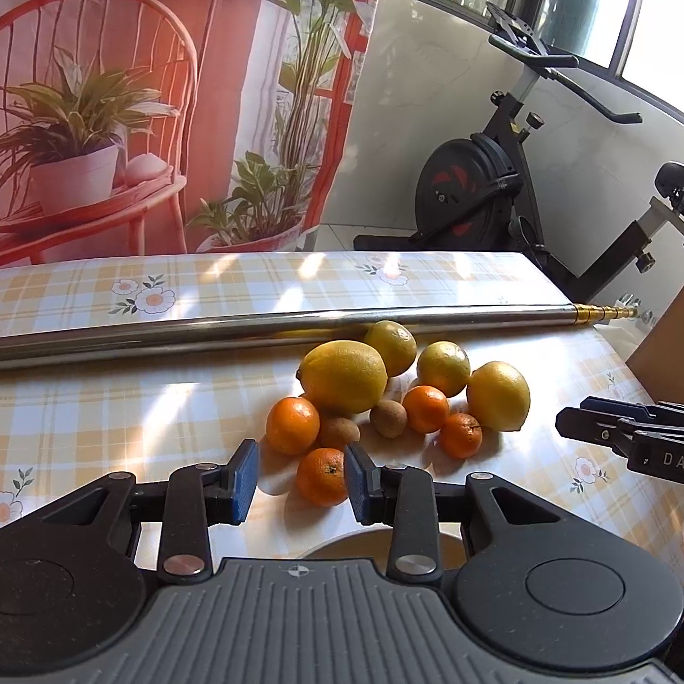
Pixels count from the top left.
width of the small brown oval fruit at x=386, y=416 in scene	3 cm
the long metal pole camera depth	29 cm
